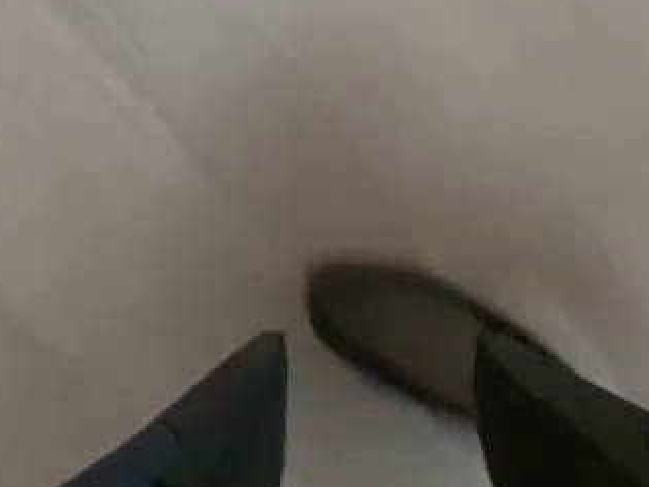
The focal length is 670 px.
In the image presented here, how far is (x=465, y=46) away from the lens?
0.121m

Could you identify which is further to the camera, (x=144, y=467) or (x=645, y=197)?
(x=645, y=197)

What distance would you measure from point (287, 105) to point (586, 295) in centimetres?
6.9

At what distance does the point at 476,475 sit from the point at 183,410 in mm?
82

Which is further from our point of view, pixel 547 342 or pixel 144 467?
pixel 547 342

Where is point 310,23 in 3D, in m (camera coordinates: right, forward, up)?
(-0.003, 0.119, 0.039)

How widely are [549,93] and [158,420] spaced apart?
9.1cm

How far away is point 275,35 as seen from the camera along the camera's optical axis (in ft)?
0.392

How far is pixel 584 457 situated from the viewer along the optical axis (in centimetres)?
6.9

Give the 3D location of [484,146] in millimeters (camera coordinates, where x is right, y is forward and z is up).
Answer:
(30, 125, 18)

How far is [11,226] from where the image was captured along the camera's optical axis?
0.124 meters

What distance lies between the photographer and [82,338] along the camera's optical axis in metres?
0.128

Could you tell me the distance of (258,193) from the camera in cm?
12.5

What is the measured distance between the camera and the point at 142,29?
0.119m

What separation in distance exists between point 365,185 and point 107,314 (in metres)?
0.056

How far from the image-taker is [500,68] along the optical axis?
122 mm

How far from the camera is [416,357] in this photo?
0.432ft

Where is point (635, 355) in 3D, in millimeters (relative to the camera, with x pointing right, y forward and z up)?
(62, 133, -22)

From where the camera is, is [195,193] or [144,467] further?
[195,193]

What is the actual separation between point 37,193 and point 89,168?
0.035 ft
